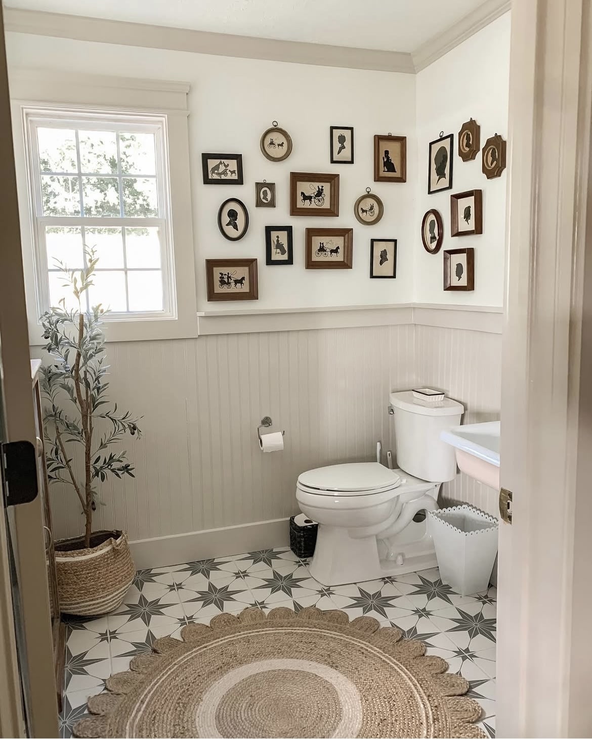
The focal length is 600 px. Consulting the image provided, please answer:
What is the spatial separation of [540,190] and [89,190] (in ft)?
7.70

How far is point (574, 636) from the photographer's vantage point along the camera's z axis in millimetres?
1112

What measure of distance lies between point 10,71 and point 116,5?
20.9 inches

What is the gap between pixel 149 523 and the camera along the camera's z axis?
3023mm

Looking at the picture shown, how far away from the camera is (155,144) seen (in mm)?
2910

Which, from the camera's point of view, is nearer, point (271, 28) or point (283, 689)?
point (283, 689)

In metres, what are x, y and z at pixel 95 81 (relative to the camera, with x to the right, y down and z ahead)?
(-0.90, -1.29, 2.68)

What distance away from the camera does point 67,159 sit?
2803 millimetres

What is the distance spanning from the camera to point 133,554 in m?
2.99

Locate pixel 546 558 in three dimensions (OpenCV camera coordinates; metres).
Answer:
(0.47, 0.35, 1.11)

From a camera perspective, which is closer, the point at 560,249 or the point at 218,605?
the point at 560,249

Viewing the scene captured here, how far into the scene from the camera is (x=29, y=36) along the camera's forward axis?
8.51 feet

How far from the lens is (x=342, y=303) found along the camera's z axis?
322 centimetres

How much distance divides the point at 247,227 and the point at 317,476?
1284 mm

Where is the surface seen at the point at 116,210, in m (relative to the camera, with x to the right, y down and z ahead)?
(-0.87, -0.77, 2.89)

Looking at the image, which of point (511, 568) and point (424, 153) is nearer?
point (511, 568)

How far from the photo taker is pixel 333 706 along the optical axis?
79.7 inches

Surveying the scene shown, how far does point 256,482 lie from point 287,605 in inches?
28.4

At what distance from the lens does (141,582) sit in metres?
2.91

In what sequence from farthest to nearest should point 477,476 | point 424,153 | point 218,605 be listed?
point 424,153 → point 218,605 → point 477,476

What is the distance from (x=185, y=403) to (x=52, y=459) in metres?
0.67

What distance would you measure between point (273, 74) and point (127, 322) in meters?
1.43

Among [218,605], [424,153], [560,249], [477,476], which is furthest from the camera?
[424,153]
